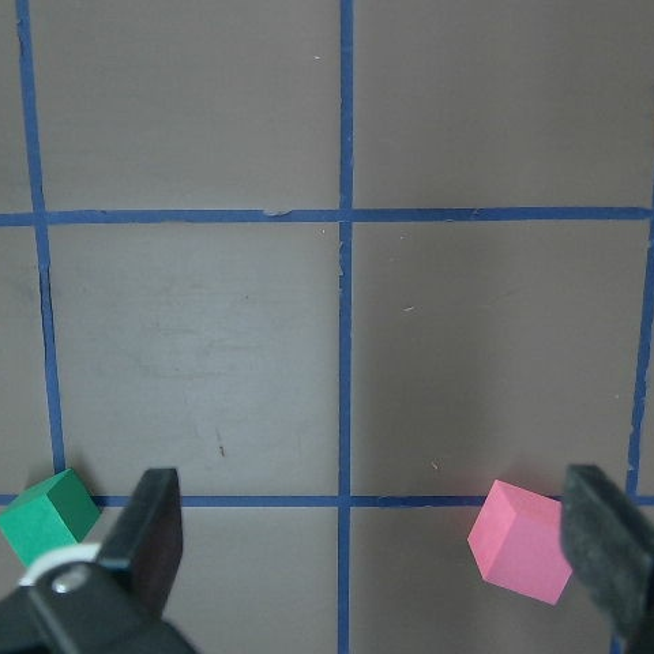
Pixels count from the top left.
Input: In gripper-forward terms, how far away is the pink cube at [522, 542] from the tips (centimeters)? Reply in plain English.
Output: Depth-wise, along the approach, the pink cube at [522, 542] lies in front of the fingers by 28.0 cm.
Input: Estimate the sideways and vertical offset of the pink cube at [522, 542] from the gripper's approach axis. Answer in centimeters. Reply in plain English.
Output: The sideways and vertical offset from the gripper's axis to the pink cube at [522, 542] is 12.8 cm right and 18.2 cm down.
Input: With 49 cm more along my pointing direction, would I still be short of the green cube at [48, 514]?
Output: nope
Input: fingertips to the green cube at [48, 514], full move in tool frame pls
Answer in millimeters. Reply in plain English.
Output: The hand-frame displacement from the fingertips to the green cube at [48, 514] is 227 mm left, 168 mm down and 288 mm forward.
